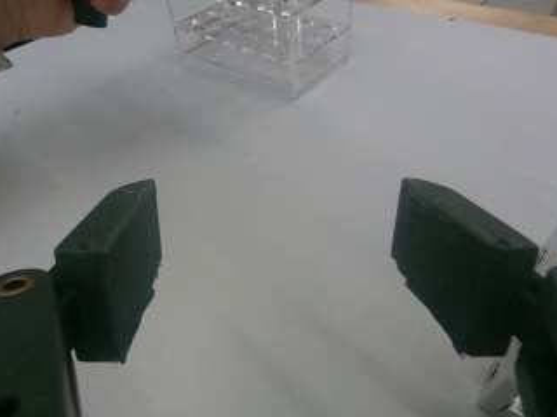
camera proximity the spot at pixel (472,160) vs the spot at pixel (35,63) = the spot at pixel (472,160)
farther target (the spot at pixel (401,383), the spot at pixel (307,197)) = the spot at pixel (307,197)
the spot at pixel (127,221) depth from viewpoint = 0.079 m
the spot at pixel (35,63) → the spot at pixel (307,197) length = 0.368 m
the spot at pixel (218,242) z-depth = 0.223 m
